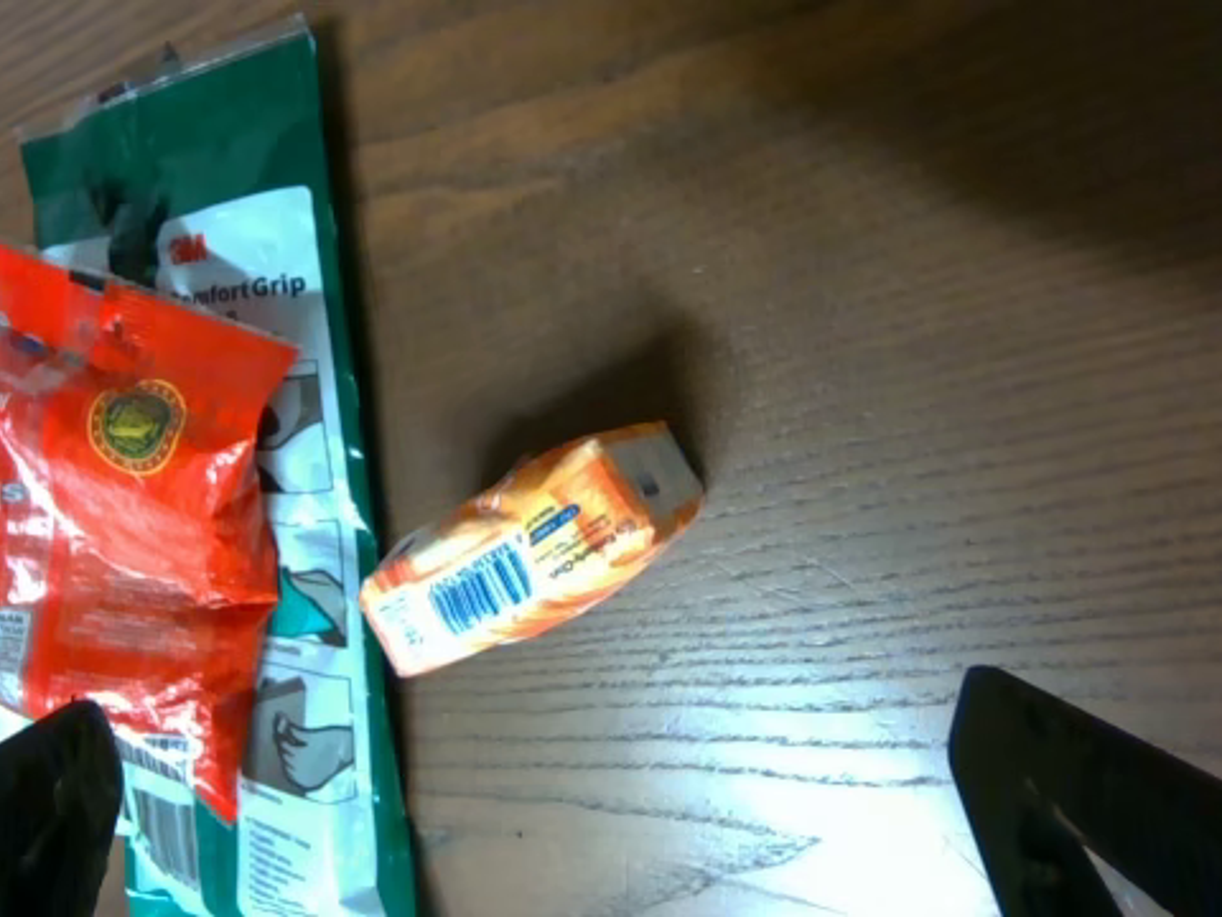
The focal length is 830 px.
When the long dark green pouch at (179, 174) is spotted before the packet at (497, 574) during a straight side-to-side glance across the photo, toward which side, right or left, is the glance moving? Answer: right
If the red snack bag at (123, 538) were pushed to the left in the image, would it end up nearer the photo's centre? Answer: no
If the arms must not cross, with one working from the image's left and the other from its right, which object goes to the right arm, the packet at (497, 574) or the long dark green pouch at (179, 174)? Answer: the packet
